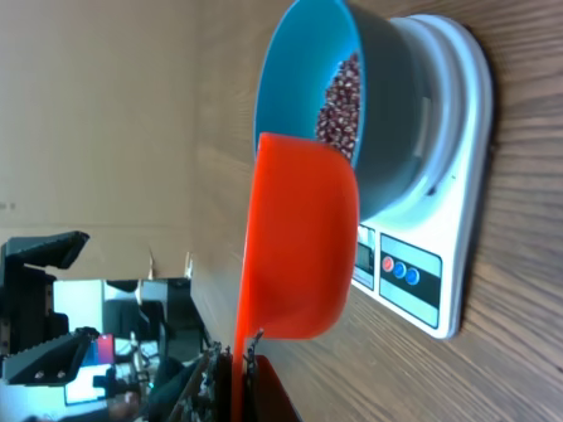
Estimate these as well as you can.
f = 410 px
**From the end effector's own viewpoint, up or down to point at the blue bowl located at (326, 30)?**
up

**Across and up/down, how far is the scoop located at (304, 200) from where the TCP is pointing (cm)? Leave out the unit. Positive means right and down.**
(1.5, -3.4)

**Along the approach direction, how far must the gripper still advance to reach the scoop located at (304, 200) (cm)? Leave out the unit.**
2.5

